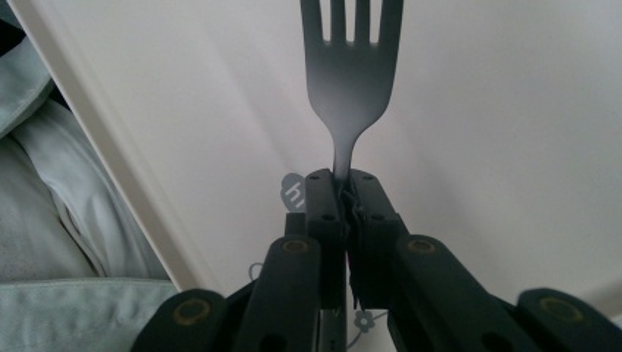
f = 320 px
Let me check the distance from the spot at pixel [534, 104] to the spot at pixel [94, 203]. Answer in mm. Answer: approx. 285 mm
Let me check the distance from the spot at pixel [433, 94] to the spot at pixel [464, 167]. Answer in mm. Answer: approx. 38 mm
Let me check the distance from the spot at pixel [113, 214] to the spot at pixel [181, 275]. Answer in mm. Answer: approx. 103 mm
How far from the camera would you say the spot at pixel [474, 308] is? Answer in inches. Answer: approx. 2.0 in
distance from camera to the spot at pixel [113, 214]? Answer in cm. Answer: approx. 24.2 cm
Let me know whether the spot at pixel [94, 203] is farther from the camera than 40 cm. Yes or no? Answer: no
